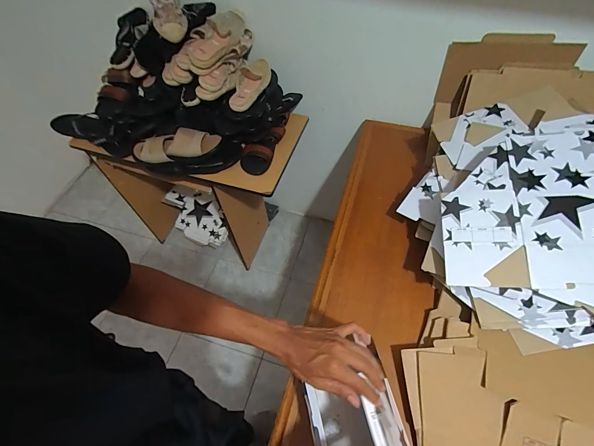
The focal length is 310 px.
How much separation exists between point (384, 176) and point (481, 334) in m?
0.504

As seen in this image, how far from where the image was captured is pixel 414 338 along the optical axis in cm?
67.2

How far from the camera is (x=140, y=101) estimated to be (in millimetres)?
978

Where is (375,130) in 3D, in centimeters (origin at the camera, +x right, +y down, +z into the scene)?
(27.5, -32.2, 106.4)

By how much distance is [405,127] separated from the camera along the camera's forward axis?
1.058 metres

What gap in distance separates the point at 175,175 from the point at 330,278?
615 mm

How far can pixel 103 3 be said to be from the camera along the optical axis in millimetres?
844

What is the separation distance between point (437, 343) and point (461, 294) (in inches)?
4.73

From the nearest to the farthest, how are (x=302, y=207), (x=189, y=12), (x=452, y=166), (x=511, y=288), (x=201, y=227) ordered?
(x=511, y=288), (x=452, y=166), (x=189, y=12), (x=201, y=227), (x=302, y=207)

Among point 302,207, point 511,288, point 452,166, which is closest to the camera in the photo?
point 511,288

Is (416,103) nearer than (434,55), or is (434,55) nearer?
(434,55)

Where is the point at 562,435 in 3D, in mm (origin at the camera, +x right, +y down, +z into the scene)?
(451, 361, 515)

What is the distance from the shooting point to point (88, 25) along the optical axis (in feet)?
2.931

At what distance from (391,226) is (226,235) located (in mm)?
847

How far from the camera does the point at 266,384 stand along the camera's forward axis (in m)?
1.327

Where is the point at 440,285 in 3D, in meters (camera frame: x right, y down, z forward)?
(0.342, 0.149, 0.726)

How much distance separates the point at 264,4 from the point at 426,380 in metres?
0.958

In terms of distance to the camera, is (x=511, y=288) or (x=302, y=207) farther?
(x=302, y=207)

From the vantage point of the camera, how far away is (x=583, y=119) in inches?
26.29

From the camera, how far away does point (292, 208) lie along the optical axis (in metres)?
1.739

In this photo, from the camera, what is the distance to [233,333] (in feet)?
1.421

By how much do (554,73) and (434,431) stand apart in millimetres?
906

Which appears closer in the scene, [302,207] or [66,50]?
[66,50]
